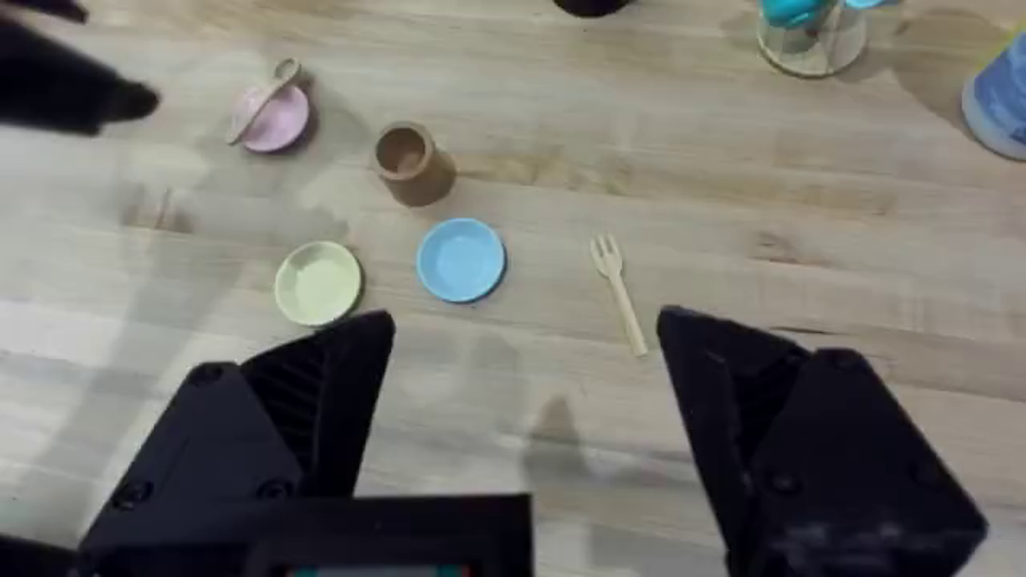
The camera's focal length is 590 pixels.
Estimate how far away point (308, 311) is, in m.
0.531
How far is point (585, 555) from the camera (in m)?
0.457
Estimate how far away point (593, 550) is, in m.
0.458
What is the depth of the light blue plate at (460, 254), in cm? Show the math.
Actual span ~ 8.0 cm
Edge pixels: (417, 260), (505, 260)
Span in the image = 505 - 417 = 88 px
Depth = focal length * actual span / span in the image = 590 * 8.0 / 88 = 53.6 cm
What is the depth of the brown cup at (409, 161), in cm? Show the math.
Actual span ~ 7.6 cm
Edge pixels: (384, 131), (439, 198)
Span in the image = sqrt((439 - 384)**2 + (198 - 131)**2) = 87 px
Depth = focal length * actual span / span in the image = 590 * 7.6 / 87 = 51.5 cm
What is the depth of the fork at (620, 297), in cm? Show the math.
Actual span ~ 11.3 cm
Edge pixels: (599, 234), (639, 355)
Span in the image = sqrt((639 - 599)**2 + (355 - 234)**2) = 127 px
Depth = focal length * actual span / span in the image = 590 * 11.3 / 127 = 52.5 cm
